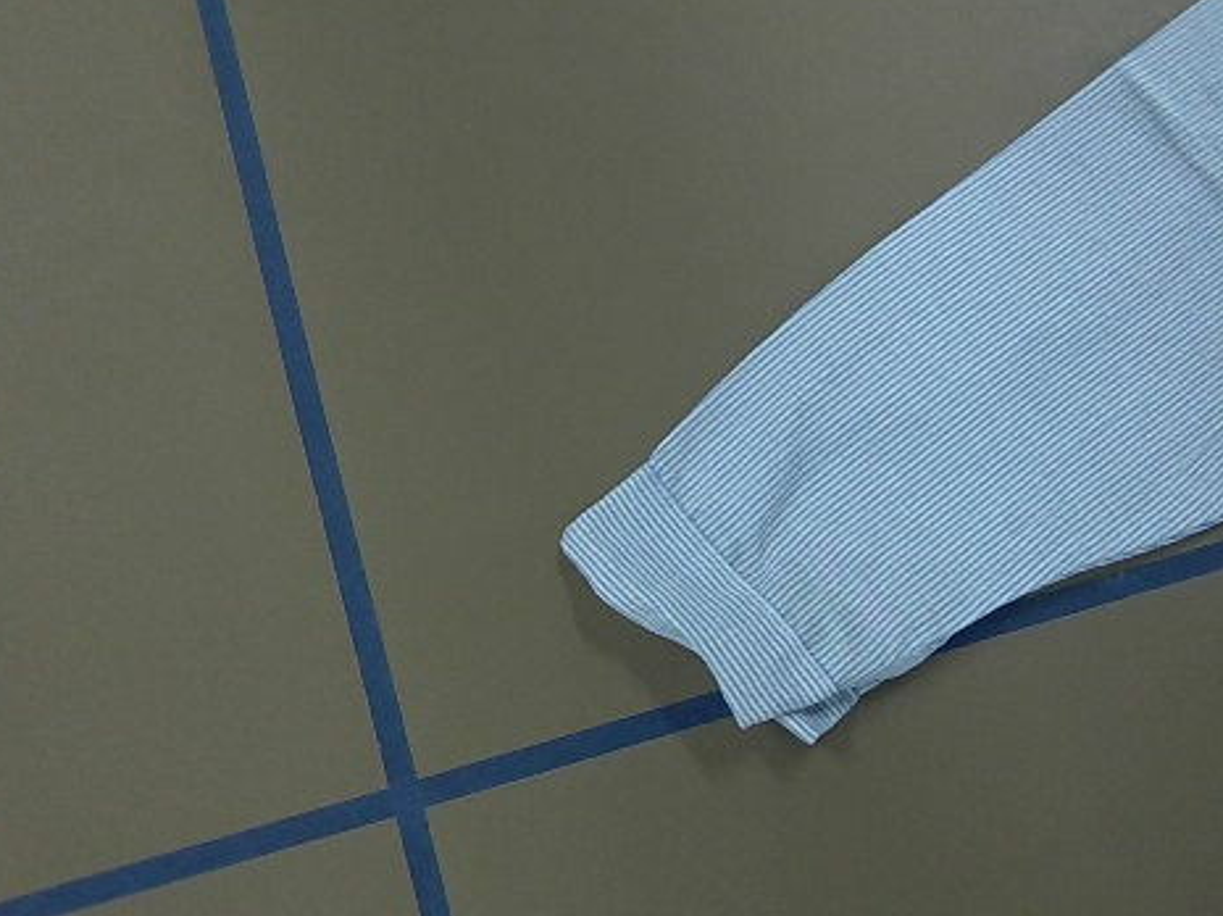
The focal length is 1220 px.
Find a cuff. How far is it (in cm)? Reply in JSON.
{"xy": [637, 551], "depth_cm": 43.7}
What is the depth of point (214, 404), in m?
0.444
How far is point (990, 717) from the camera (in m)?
0.442
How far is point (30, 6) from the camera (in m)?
0.463
